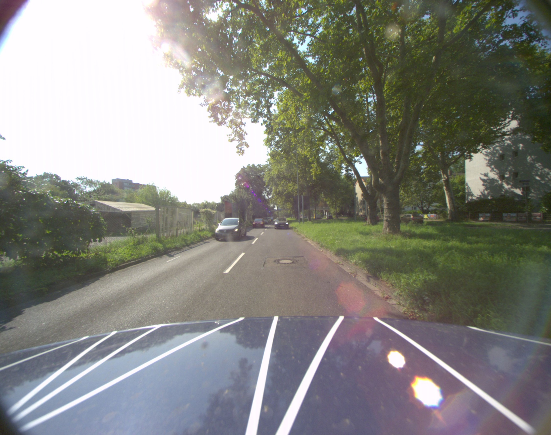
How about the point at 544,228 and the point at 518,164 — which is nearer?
the point at 544,228

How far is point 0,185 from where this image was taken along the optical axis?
4.58 metres

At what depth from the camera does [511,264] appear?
184 inches

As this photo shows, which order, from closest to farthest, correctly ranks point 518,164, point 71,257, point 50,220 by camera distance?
point 50,220 → point 71,257 → point 518,164

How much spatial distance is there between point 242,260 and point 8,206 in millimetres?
6259

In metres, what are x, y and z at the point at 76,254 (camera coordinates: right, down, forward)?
(-6.02, 1.06, 5.83)

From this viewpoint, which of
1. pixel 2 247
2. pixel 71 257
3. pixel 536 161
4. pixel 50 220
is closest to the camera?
pixel 2 247

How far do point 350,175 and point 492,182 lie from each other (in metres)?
23.2

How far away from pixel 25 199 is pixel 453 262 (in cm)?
1143

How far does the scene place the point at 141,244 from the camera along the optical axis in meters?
8.98

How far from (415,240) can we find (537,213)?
93.3 feet

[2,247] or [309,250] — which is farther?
[309,250]

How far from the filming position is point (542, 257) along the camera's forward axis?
5375 millimetres

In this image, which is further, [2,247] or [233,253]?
[233,253]

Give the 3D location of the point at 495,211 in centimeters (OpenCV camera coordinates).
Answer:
(2599, -97, 2294)

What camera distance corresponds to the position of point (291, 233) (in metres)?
22.2

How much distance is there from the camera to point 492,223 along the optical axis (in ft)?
76.6

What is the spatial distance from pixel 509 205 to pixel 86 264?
35753 mm

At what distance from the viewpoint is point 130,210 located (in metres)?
17.3

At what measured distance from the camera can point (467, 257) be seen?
5988mm

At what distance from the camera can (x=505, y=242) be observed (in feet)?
24.0

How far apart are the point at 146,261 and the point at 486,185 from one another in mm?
42342

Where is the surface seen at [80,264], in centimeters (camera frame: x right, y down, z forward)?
(-610, 140, 602)
